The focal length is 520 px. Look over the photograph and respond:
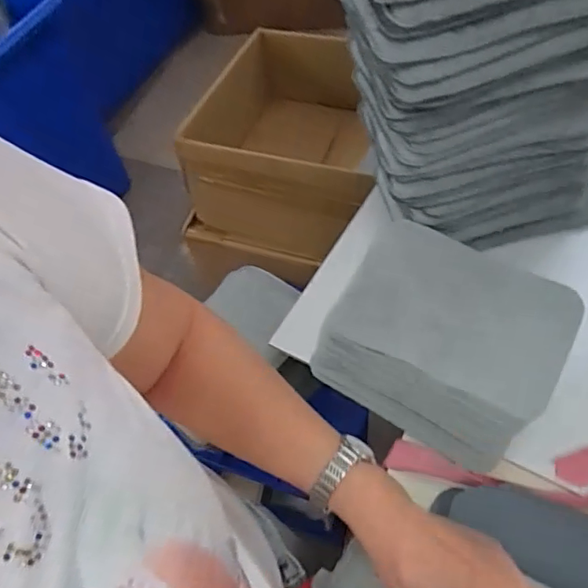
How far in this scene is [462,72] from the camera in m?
0.436

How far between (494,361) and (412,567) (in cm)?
26.5

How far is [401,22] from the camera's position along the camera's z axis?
0.403 metres

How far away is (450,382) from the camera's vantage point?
489 mm

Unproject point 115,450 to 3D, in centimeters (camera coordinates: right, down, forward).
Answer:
(-6.0, 5.6, 18.8)

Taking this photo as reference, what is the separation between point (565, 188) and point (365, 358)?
12.22 inches

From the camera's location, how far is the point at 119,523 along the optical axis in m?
0.172

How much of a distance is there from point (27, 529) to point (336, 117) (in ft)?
3.819

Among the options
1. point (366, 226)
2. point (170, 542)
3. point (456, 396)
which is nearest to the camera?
point (170, 542)

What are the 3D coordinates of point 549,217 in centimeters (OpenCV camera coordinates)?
(31.4, -9.1, 61.1)

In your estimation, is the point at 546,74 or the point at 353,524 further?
the point at 546,74

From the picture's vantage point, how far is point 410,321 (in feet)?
1.781

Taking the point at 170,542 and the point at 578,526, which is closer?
the point at 170,542

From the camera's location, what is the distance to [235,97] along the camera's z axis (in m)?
1.338

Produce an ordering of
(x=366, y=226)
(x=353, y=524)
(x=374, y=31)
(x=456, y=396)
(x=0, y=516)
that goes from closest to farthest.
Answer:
1. (x=0, y=516)
2. (x=353, y=524)
3. (x=374, y=31)
4. (x=456, y=396)
5. (x=366, y=226)

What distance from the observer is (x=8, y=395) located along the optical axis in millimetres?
170

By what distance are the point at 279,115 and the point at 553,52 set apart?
921 millimetres

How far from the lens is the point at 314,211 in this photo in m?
0.895

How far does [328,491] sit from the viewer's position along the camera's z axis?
31.2 cm

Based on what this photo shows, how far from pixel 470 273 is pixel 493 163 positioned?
0.114 m

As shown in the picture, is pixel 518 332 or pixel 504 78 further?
pixel 518 332

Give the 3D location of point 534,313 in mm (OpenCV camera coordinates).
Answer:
(249, 21, 508)

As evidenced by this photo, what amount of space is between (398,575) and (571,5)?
1.442 feet
